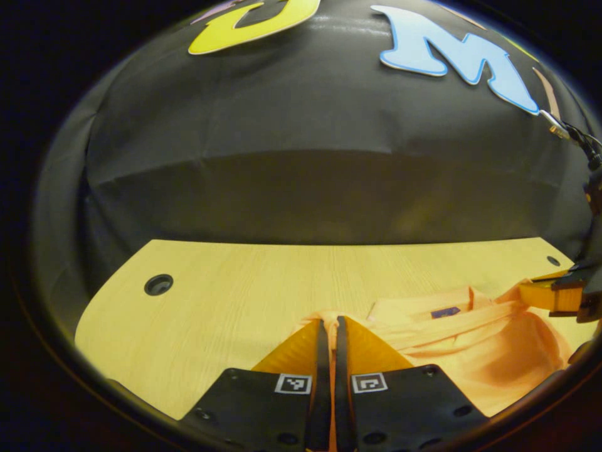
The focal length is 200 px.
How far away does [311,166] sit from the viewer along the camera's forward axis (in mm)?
277

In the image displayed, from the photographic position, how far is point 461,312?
0.513 feet

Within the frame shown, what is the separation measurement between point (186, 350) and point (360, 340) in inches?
6.97

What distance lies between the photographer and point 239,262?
0.30 meters

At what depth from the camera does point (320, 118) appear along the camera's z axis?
0.24 metres

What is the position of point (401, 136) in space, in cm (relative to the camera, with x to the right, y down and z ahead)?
(14.1, -15.1, 23.8)

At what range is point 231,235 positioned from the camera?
346 millimetres

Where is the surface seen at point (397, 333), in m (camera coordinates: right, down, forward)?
(0.091, 0.122, 0.156)

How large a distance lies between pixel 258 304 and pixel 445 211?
0.34 metres

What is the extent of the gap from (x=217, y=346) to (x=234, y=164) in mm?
275

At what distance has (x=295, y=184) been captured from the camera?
0.29 meters

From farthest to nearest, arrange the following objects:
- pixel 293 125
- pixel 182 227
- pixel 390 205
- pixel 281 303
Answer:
pixel 182 227, pixel 390 205, pixel 293 125, pixel 281 303

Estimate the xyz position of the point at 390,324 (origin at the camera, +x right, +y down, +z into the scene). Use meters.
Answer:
(0.090, 0.117, 0.171)

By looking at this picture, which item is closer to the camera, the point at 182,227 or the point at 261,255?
the point at 261,255

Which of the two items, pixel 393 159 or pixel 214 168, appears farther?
pixel 214 168

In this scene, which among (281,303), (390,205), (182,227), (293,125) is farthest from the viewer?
(182,227)

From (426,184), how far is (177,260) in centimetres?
44.0

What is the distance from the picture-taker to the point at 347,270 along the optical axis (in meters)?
0.27

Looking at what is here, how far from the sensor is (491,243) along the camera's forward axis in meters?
0.29

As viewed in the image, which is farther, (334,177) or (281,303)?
(334,177)

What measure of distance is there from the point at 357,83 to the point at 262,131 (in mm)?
162

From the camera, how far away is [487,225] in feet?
0.93

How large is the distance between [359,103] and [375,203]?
0.18 m
